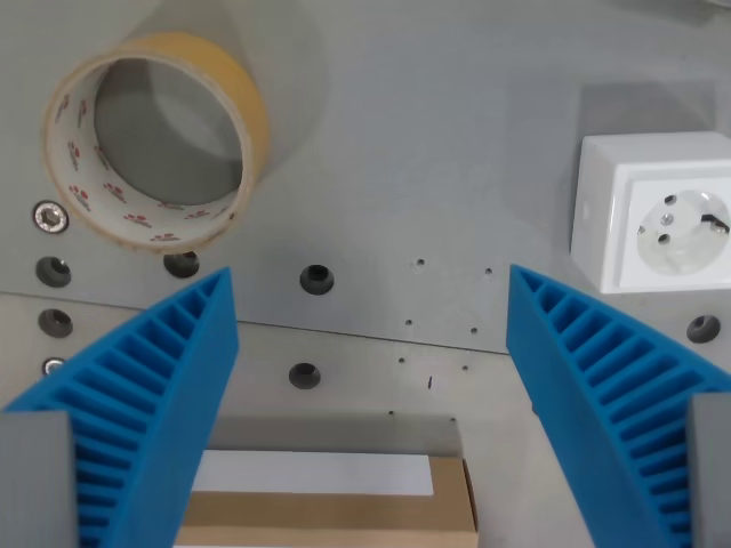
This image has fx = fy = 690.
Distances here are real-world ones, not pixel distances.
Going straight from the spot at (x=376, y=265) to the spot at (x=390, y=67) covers 3.9 in.
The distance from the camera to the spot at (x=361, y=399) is 15.6 in.
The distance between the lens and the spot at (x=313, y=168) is 13.2 in.
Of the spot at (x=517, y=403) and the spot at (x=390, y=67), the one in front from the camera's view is the spot at (x=390, y=67).
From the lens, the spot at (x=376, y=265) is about 14.1 in away.
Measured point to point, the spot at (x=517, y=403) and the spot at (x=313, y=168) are 7.1 in apart.
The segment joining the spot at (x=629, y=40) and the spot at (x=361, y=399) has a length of 9.0 in.
